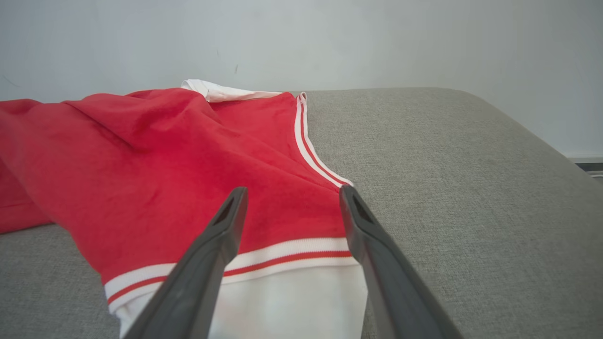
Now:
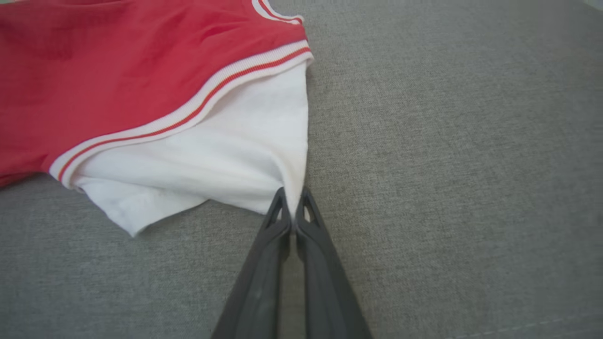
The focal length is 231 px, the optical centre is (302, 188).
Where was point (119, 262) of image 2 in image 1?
out of view
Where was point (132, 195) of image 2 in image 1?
out of view
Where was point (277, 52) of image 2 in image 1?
[290, 246]
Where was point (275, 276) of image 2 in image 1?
on the gripper
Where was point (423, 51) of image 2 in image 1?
[437, 255]
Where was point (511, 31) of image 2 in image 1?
[523, 236]
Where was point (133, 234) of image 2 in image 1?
out of view
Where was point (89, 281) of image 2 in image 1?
out of view
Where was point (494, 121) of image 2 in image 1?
out of view
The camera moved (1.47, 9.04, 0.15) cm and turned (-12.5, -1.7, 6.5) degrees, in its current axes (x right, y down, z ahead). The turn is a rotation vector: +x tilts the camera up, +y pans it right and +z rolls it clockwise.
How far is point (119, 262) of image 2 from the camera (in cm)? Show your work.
In image 1: out of view, so can't triangulate
Estimated depth ≈ 10.8 cm
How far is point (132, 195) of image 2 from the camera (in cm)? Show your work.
In image 1: out of view, so can't triangulate
Estimated depth ≈ 12.0 cm
